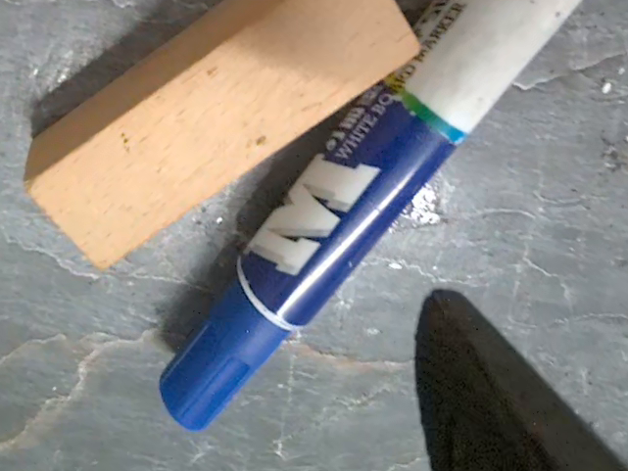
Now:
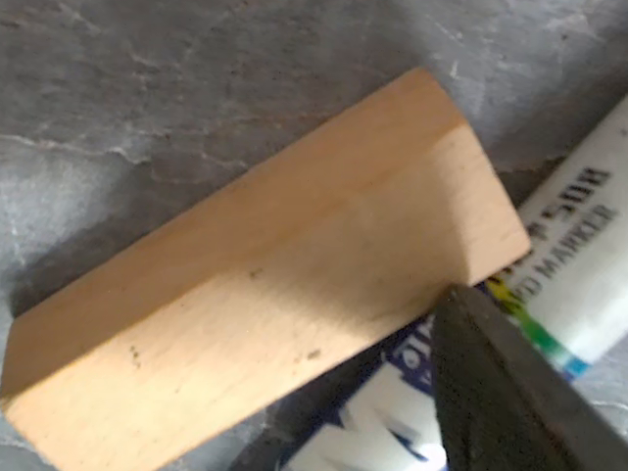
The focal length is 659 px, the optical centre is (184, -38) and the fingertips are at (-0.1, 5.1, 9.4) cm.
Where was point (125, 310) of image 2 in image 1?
[116, 108]
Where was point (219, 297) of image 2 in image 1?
[186, 91]
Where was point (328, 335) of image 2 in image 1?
[270, 123]
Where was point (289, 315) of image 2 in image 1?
[239, 107]
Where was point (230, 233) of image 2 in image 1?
[193, 49]
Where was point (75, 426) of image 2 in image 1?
[82, 202]
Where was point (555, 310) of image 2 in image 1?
[425, 85]
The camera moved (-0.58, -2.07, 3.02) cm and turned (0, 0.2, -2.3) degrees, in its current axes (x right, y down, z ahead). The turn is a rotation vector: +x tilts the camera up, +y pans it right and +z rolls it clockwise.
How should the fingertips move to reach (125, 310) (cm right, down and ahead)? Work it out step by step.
Same point in image 1: (116, 108)
Lens distortion: small
With the camera's turn undone = (116, 108) rotated by (0, -0.2, 2.3) degrees = (108, 105)
Parallax in y = 105 - 310 = -205 px
Pixels from centre = 105 - (-38) = 143 px
Depth = (focal length × move down - pixels from centre × move ahead) / parallax = (659 × (-2.07) - 143 × 3.02) / (-205) = (-1364.13 - 431.86) / (-205) = -1795.99 / (-205) = 8.8 cm
Right of the camera ≈ -0.8 cm
Down from the camera ≈ 4.3 cm
From the fingertips = (right, down, depth) - fingertips = (-0.8, 4.3, 8.8) - (-0.1, 5.1, 9.4) = (-0.7, -0.8, -0.6) cm
Between the fingers? yes
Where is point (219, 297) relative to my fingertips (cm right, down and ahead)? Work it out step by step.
Same point in image 1: (186, 91)
Lens distortion: small
With the camera's turn undone = (186, 91) rotated by (0, -0.2, 2.3) degrees = (179, 91)
Parallax in y = 91 - 297 = -206 px
Pixels from centre = 91 - (-38) = 129 px
Depth = (focal length × move down - pixels from centre × move ahead) / parallax = (659 × (-2.07) - 129 × 3.02) / (-206) = (-1364.13 - 389.58) / (-206) = -1753.71 / (-206) = 8.5 cm
Right of the camera ≈ 0.5 cm
Down from the camera ≈ 4.0 cm
From the fingertips = (right, down, depth) - fingertips = (0.5, 4.0, 8.5) - (-0.1, 5.1, 9.4) = (0.6, -1.1, -0.9) cm
Between the fingers? maybe
